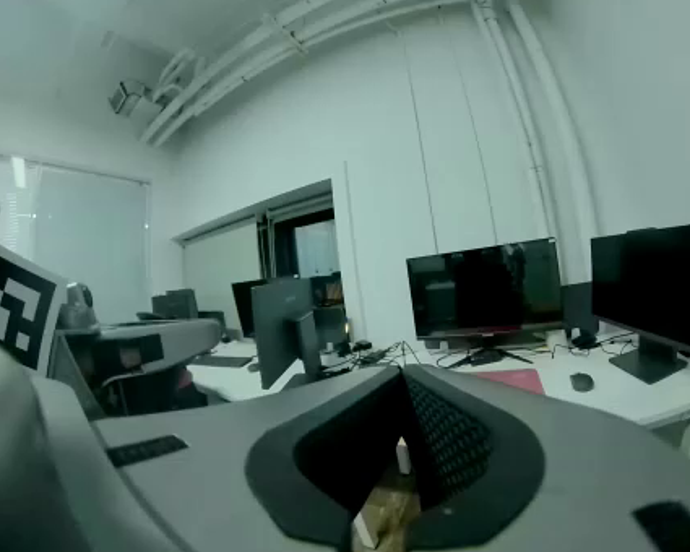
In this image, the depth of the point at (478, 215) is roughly 41.5 in.
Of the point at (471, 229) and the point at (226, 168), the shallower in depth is the point at (471, 229).
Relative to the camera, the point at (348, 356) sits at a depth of 44.1 in.
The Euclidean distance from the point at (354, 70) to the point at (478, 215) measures 49.6 in.
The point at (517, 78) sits 30.7 in from the camera.
